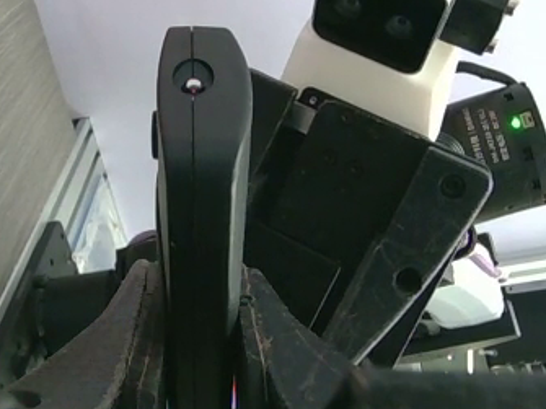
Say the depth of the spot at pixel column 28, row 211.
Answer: ~19.9 inches
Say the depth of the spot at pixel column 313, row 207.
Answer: ~8.7 inches
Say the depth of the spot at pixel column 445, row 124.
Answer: ~11.2 inches
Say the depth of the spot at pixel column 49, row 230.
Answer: ~20.9 inches
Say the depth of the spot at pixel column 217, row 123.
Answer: ~3.6 inches
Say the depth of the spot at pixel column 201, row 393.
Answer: ~4.5 inches
